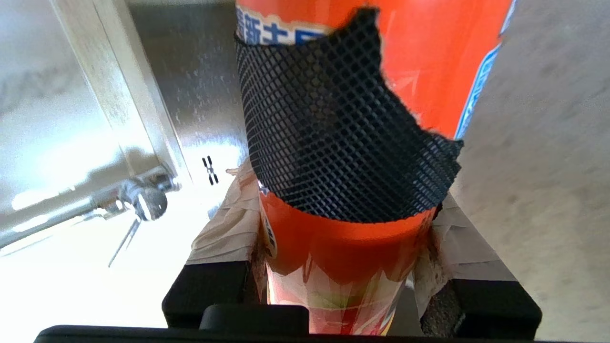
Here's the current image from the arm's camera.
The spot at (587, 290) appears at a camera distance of 111 millimeters.
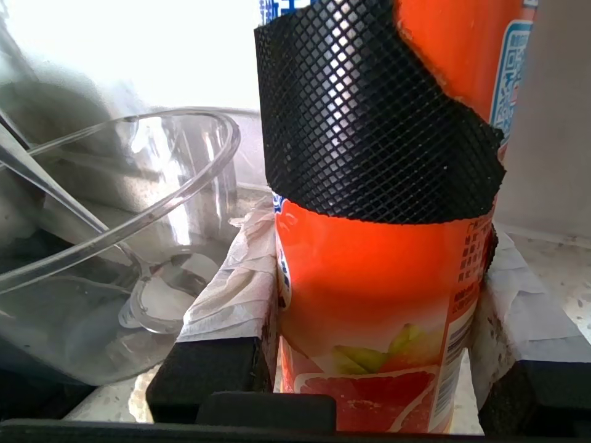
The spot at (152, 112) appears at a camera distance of 278 millimeters.
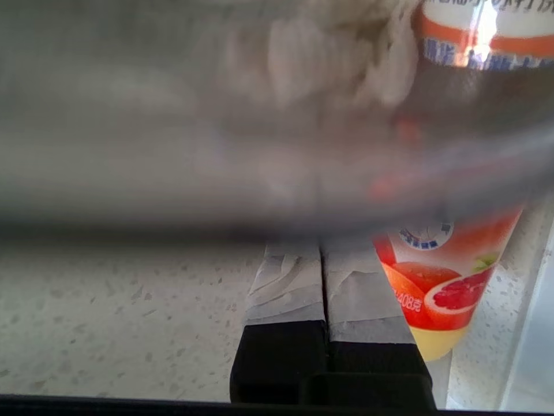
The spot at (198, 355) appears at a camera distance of 153 millimeters.
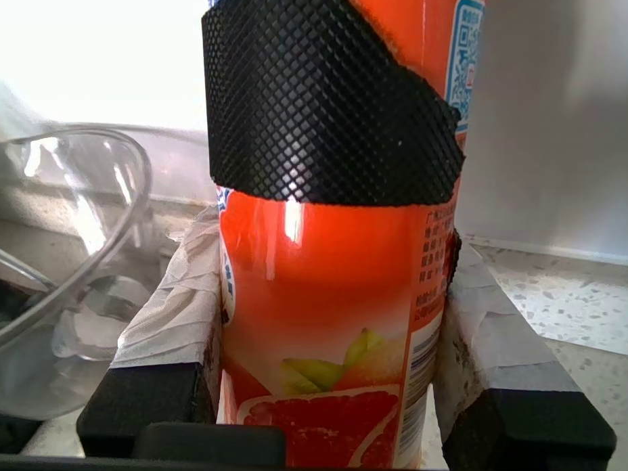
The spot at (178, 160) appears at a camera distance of 254 millimeters.
